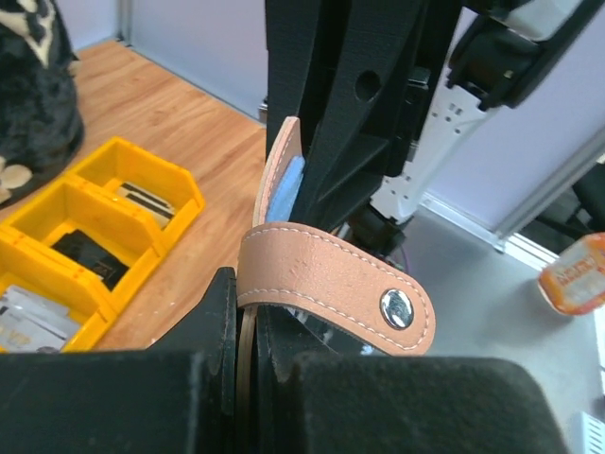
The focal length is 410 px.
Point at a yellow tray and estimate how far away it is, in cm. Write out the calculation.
Location: (83, 202)
Endpoints: (24, 206), (114, 321)
Size in the image = √((114 − 24)² + (321 − 206)²) = 146 px
Real size ≈ 19.3 cm
Distance from the camera = focal length × real size ÷ size in the image = 410 × 19.3 ÷ 146 = 54.2 cm
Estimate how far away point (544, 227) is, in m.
2.261
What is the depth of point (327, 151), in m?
0.144
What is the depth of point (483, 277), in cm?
77.6
